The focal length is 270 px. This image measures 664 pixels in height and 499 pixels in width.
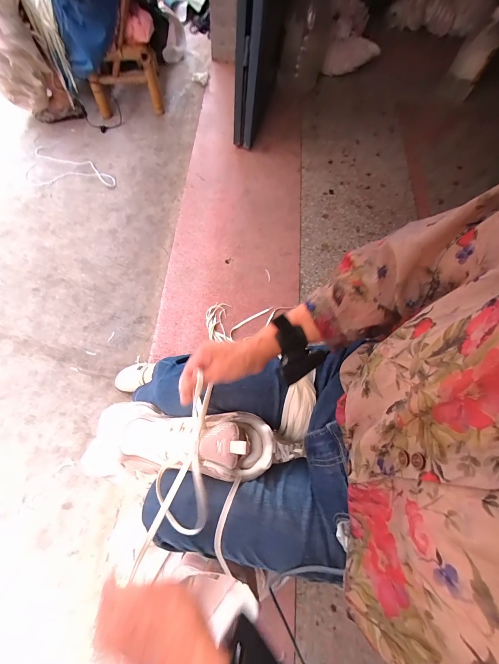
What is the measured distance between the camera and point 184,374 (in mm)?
355

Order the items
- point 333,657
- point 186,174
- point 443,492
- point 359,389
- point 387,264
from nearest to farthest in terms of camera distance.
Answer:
point 443,492 < point 359,389 < point 387,264 < point 333,657 < point 186,174

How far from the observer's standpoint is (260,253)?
1069 millimetres

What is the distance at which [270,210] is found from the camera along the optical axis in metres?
1.142

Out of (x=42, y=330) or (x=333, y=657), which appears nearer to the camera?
(x=333, y=657)

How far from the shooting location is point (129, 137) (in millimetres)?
1286

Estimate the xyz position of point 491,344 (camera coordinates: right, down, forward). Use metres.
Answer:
(0.143, 0.007, 0.160)

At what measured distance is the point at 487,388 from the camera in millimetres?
162

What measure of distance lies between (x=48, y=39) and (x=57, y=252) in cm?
82.4

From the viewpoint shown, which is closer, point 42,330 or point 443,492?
point 443,492

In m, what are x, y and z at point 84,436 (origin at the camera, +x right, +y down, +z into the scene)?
(-0.502, 0.317, 0.822)

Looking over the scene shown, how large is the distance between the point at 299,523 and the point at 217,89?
6.391 feet

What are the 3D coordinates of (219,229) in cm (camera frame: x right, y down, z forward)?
(-12.0, -41.3, 109.1)

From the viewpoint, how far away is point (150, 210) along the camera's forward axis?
3.767ft

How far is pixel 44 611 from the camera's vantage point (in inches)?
27.32

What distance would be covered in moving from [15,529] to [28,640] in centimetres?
25.7

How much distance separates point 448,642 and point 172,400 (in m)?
0.370

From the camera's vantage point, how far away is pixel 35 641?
2.223 feet

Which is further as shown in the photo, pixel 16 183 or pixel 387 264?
pixel 16 183

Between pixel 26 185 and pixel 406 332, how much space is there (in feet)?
5.336

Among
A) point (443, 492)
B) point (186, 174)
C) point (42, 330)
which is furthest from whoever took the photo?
point (186, 174)

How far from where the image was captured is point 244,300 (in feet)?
3.268

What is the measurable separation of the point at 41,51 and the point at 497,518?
5.988ft
